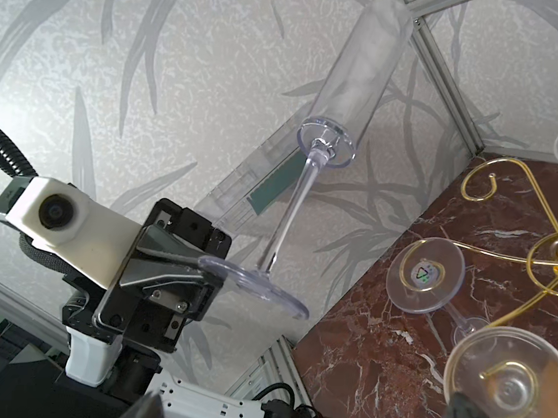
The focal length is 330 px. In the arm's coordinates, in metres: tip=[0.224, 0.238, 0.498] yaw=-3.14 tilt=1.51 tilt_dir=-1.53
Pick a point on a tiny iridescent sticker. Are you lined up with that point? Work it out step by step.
Tiny iridescent sticker: at (428, 271)
Spot straight below the gripper: below the picture
Gap right in the picture ≈ 0.034 m
Gap up in the picture ≈ 0.168 m
Picture right, in the arm's axes = (cos(yaw), sin(yaw)) = (cos(-3.14), sin(-3.14)) = (-1.000, -0.002)
Picture up, in the arm's axes = (-sin(yaw), cos(yaw)) = (0.002, -1.000)
Move = gap right · picture right + gap up · picture up = 0.034 · (-1.000, -0.002) + 0.168 · (0.002, -1.000) = (-0.034, -0.168) m
New position = tip + move = (0.224, 0.238) + (-0.034, -0.168) = (0.190, 0.070) m
Distance to move = √((-0.034)² + (-0.168)²) = 0.171 m
Lined up (within 0.02 m)? 0.171 ≥ 0.02, so no
